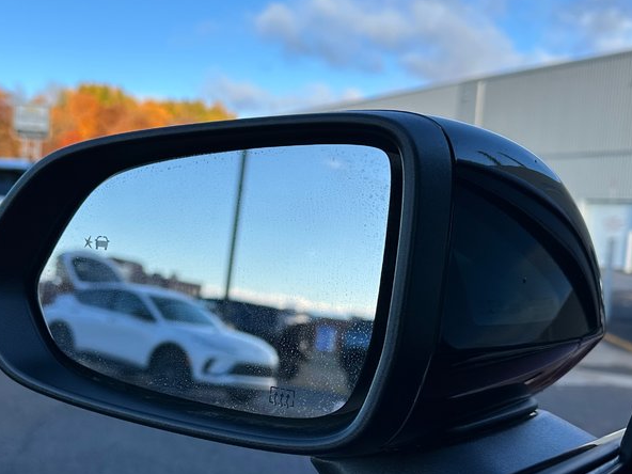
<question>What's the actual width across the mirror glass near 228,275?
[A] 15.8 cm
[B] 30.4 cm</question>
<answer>A</answer>
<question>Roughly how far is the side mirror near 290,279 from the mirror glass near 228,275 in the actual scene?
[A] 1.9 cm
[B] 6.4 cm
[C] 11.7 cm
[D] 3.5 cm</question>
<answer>D</answer>
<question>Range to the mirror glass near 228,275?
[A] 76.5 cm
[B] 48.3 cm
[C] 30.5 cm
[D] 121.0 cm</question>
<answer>B</answer>
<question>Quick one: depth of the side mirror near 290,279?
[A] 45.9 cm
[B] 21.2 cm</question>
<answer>A</answer>
